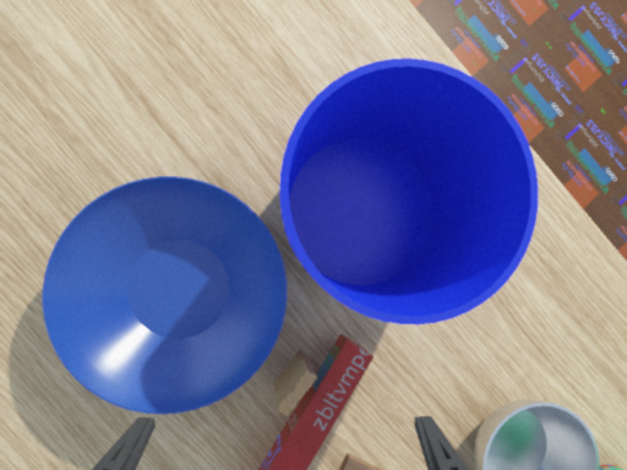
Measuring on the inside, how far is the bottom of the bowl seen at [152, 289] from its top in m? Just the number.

0.033

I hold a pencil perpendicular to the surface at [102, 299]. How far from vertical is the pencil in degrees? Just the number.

39

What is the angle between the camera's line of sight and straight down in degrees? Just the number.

7

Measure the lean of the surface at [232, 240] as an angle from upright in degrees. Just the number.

51

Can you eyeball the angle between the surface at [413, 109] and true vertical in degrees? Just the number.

4

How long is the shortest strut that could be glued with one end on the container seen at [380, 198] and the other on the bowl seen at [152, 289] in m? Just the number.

0.007

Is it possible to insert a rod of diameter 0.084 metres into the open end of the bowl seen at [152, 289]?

Yes.

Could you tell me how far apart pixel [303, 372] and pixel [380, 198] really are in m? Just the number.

0.128

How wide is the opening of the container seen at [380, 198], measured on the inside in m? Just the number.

0.115

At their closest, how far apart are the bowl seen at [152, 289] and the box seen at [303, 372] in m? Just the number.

0.019

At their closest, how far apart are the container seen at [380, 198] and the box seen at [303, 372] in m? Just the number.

0.046

